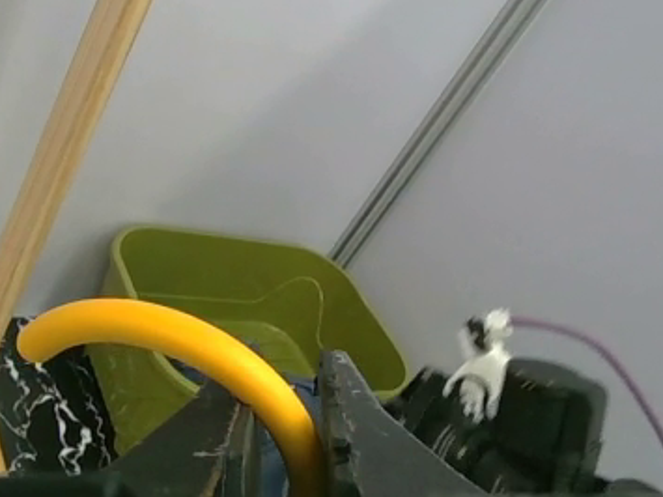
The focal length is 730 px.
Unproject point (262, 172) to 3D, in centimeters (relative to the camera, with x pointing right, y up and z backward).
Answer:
(-9.1, 9.9, -95.6)

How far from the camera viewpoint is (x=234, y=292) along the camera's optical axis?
105.9 centimetres

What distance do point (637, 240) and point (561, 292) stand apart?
0.112m

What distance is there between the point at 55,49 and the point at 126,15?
0.216 metres

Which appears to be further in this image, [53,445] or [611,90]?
[611,90]

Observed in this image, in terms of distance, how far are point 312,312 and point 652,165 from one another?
51.3 cm

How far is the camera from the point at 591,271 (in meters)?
0.886

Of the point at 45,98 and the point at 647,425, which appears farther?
the point at 647,425

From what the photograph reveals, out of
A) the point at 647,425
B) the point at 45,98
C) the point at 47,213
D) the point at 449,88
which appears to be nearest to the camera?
the point at 47,213

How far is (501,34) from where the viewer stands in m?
0.980

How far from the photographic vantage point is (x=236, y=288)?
1.055 m

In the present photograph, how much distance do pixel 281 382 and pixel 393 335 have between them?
38.87 inches

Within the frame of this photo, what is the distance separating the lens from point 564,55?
933mm

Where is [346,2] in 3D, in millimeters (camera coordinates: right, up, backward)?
(17, 279, -835)

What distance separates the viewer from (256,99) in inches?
34.00

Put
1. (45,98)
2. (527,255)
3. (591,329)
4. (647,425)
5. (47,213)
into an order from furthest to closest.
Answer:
1. (527,255)
2. (591,329)
3. (647,425)
4. (45,98)
5. (47,213)

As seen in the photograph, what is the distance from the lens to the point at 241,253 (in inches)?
39.90

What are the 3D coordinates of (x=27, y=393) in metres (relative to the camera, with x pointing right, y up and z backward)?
(-0.350, -0.166, -0.818)

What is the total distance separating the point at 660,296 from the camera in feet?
2.719

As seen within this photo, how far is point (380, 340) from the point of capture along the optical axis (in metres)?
1.016

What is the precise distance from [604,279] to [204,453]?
857 millimetres

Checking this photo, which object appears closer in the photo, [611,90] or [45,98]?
[45,98]

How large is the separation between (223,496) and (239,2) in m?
0.739
